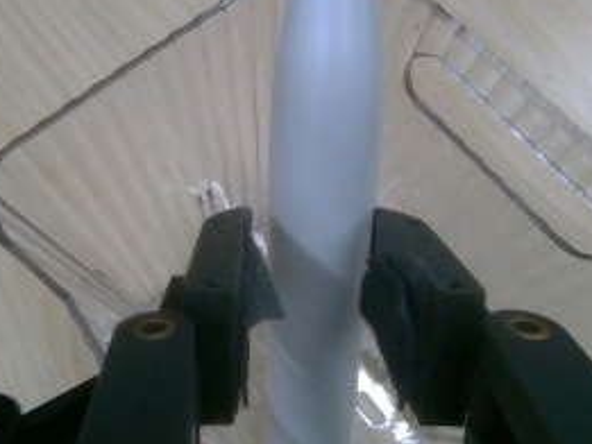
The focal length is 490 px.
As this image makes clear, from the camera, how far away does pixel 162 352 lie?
0.205 feet

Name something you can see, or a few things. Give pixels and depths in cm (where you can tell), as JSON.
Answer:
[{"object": "toothbrush handle", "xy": [323, 227], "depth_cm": 8.7}, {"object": "clear holder", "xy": [80, 137]}]

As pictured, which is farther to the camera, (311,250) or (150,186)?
(150,186)

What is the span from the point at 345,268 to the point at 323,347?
16mm

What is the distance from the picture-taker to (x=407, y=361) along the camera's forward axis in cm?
7.9

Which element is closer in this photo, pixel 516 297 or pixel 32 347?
pixel 32 347

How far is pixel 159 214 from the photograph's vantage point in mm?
198

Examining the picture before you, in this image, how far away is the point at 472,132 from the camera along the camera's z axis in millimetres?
228

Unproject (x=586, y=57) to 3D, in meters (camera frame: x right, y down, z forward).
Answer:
(0.143, -0.082, 0.251)

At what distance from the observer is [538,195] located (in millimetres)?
218

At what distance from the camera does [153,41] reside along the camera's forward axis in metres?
0.23

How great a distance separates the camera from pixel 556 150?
22.8cm

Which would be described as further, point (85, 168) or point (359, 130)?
point (85, 168)

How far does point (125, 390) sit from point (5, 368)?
5.81 inches

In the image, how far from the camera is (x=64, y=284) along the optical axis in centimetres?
18.4

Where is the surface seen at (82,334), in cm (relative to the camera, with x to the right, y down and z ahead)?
(-7.9, 4.2, 17.8)

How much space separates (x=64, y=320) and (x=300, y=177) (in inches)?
5.32
